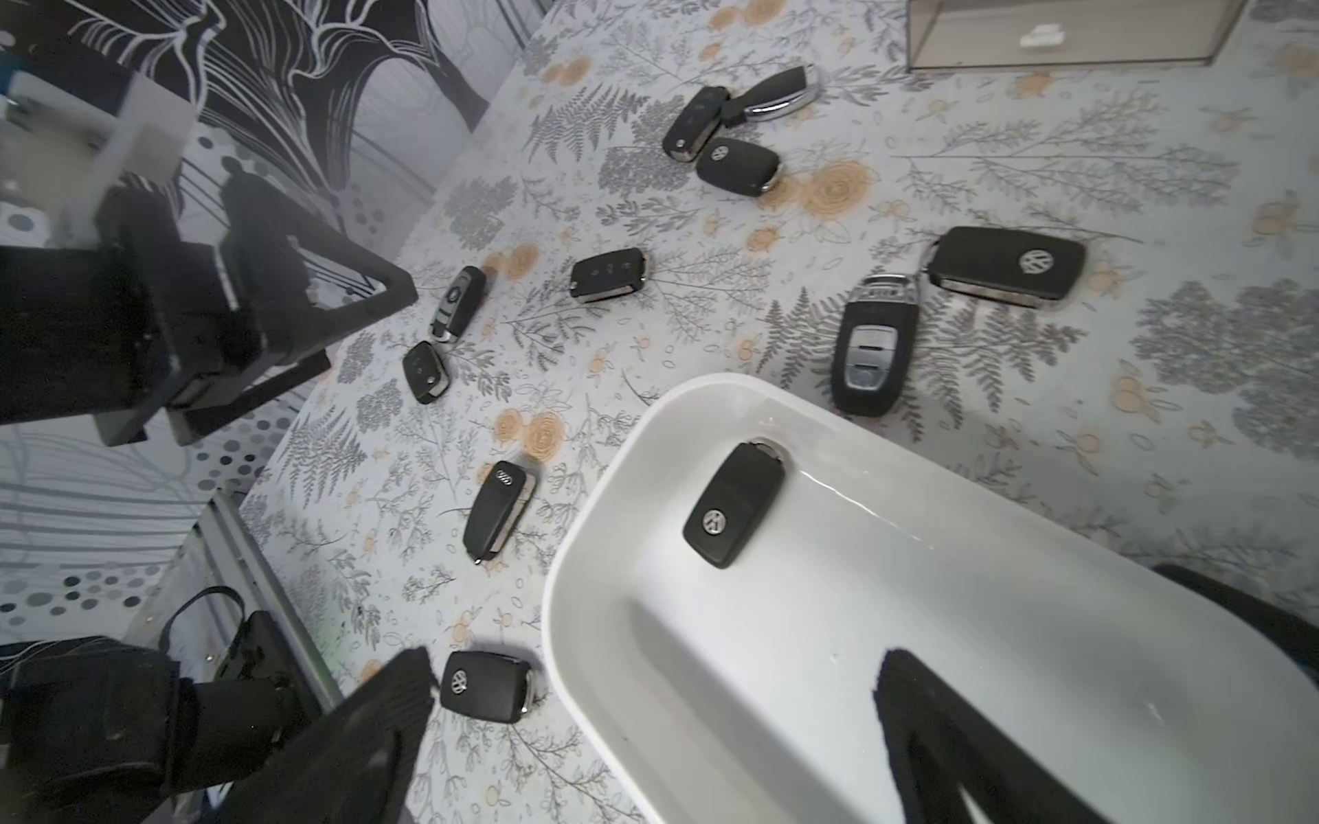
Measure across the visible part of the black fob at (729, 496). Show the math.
Actual span ≈ 3.4 cm
Opposite edges: (709, 483), (762, 518)
Apparent span = sqrt((762 - 709)^2 + (518 - 483)^2) = 64 px
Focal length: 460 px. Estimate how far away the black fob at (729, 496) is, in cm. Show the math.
Depth = focal length * actual span / apparent span = 460 * 3.4 / 64 = 24.4 cm
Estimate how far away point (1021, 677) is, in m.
0.19
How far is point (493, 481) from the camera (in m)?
0.33
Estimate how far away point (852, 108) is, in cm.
33.1
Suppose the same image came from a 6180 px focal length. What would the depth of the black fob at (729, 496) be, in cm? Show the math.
Depth = focal length * actual span / apparent span = 6180 * 3.4 / 64 = 328.3 cm
